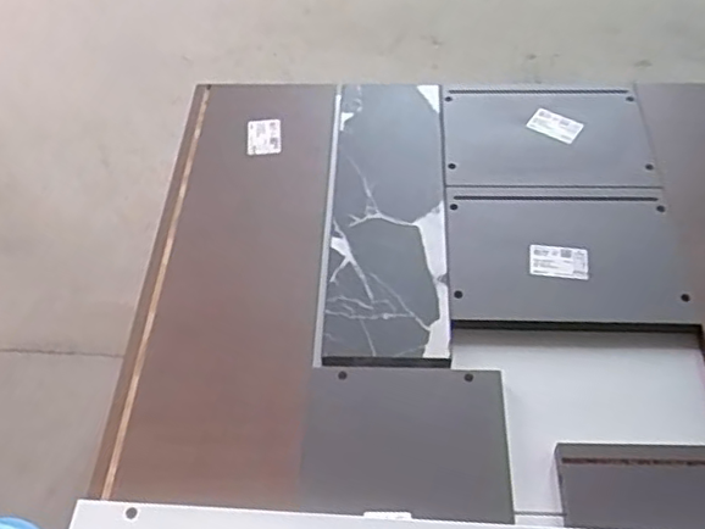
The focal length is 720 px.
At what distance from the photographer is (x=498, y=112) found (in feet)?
3.10

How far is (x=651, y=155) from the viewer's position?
2.938 feet

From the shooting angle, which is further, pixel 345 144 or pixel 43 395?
pixel 43 395

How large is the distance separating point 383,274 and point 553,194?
239 mm

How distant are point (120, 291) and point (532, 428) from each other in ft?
2.63

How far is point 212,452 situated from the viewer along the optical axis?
26.30 inches

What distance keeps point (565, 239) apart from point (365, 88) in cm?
34.8

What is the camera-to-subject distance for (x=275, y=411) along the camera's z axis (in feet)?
2.28

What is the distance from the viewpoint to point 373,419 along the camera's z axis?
0.68 m

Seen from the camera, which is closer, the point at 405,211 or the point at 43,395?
the point at 405,211

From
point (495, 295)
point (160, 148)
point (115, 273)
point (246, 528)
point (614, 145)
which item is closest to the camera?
point (246, 528)

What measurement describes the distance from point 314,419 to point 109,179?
0.91 metres

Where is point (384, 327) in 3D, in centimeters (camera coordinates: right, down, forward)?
(3.3, 6.5, 74.6)

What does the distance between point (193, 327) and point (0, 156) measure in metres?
0.99

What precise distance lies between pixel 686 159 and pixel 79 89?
1.36m

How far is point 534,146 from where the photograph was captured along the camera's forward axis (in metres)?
0.90

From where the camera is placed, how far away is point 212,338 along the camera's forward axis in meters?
0.75

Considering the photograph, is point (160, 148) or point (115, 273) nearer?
point (115, 273)

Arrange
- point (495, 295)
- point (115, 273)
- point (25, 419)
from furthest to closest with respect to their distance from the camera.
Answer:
point (115, 273) → point (25, 419) → point (495, 295)

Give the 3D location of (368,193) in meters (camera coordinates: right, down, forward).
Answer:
(0.019, -0.084, 0.855)

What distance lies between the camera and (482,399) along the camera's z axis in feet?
2.28

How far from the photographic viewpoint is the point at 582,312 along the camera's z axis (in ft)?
2.48

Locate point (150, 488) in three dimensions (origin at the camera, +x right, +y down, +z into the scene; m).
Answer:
(-0.179, 0.198, 0.643)
